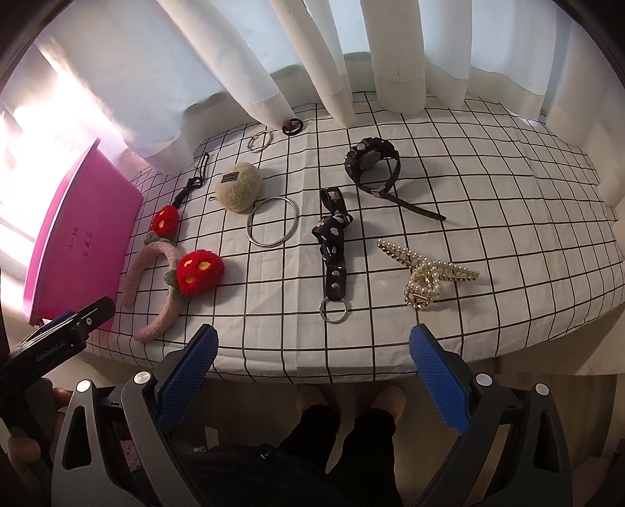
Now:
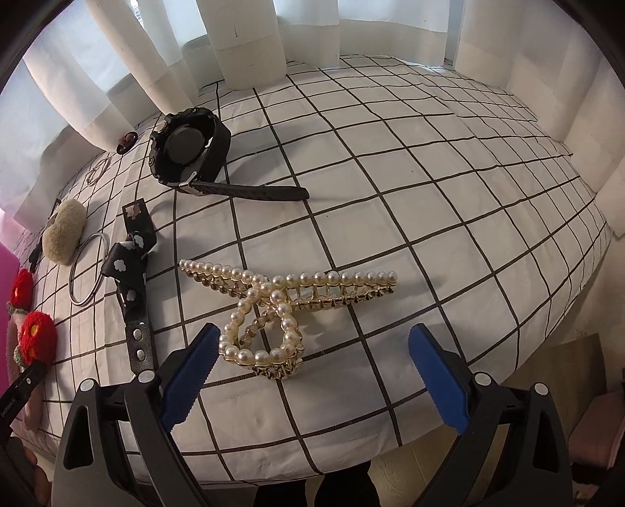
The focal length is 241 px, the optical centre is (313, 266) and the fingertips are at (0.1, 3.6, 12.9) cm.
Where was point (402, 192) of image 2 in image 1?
[490, 229]
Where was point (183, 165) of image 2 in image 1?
[362, 171]
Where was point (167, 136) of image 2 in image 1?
[364, 154]
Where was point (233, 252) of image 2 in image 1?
[401, 239]
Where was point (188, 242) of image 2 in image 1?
[372, 226]
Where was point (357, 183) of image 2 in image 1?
[468, 218]
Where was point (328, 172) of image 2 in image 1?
[454, 206]
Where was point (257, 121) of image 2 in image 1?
[409, 149]
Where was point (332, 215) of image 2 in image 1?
[454, 233]
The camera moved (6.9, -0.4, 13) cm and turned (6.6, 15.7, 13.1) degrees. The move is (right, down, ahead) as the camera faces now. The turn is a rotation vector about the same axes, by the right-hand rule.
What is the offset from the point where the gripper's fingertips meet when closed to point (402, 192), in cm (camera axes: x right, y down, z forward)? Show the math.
In image 1: (490, 229)
Lens distortion: too large to triangulate
Estimated depth ~ 14.9 cm
Right of the camera ~ 6.0 cm
Down from the camera ~ -5.0 cm
From the fingertips = (right, down, depth) - fingertips = (6.0, -5.0, 14.9) - (0.1, 3.6, 12.9) = (5.9, -8.6, 2.0) cm
Would the fingertips close on that exact spot? no
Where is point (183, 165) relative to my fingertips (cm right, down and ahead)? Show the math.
In image 1: (362, 171)
Lens distortion: too large to triangulate
Estimated depth ~ 17.1 cm
Right of the camera ~ -11.2 cm
Down from the camera ~ -8.6 cm
From the fingertips = (right, down, depth) - fingertips = (-11.2, -8.6, 17.1) - (0.1, 3.6, 12.9) = (-11.3, -12.2, 4.2) cm
Would the fingertips close on that exact spot? no
